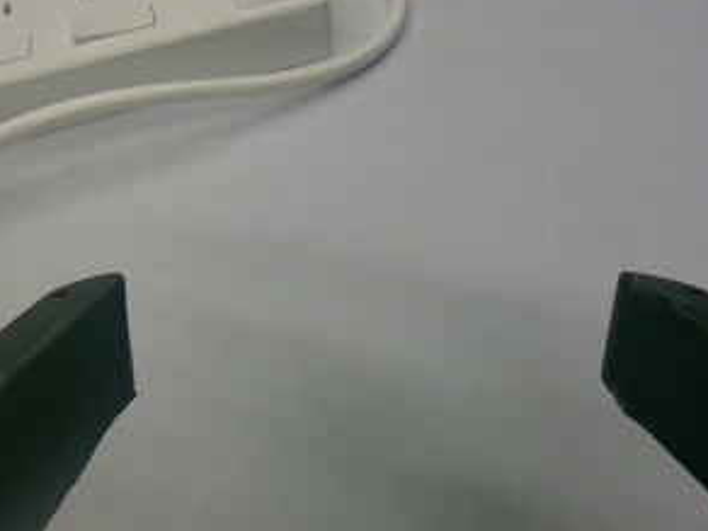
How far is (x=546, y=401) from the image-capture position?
0.14 meters

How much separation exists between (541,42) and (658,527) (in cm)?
17.0

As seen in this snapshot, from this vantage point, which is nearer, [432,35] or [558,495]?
[558,495]

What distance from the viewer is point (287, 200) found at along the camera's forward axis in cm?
17.1

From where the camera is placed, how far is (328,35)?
0.656ft

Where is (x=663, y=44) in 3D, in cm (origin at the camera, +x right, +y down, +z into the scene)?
(11.8, -8.5, 20.9)

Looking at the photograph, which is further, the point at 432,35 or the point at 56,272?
the point at 432,35

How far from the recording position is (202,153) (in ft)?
0.60

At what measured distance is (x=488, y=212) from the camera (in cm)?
16.9

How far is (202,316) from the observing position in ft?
0.49

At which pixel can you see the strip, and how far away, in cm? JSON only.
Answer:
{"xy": [47, 32], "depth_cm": 18.0}

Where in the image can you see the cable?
[168, 90]

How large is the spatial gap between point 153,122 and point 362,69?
0.267 feet

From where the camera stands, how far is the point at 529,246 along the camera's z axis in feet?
0.53

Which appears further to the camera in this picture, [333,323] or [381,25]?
[381,25]

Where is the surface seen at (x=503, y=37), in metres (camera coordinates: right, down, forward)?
(0.059, -0.090, 0.212)

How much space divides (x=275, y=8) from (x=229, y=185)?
0.07m

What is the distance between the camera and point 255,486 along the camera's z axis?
0.13m

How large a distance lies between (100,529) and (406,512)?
2.86 inches
